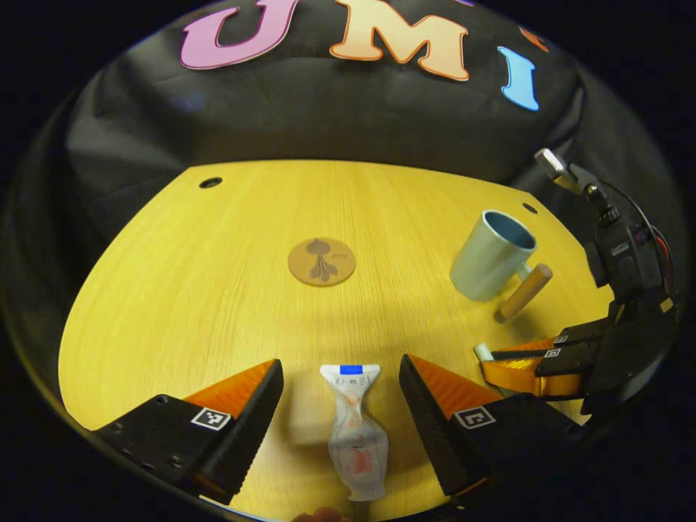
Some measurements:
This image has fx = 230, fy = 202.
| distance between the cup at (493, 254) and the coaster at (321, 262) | 0.195 m |
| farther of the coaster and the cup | the coaster |
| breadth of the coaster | 0.082 m |
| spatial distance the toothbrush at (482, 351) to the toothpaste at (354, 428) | 0.151 m |
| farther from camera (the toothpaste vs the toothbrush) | the toothbrush |
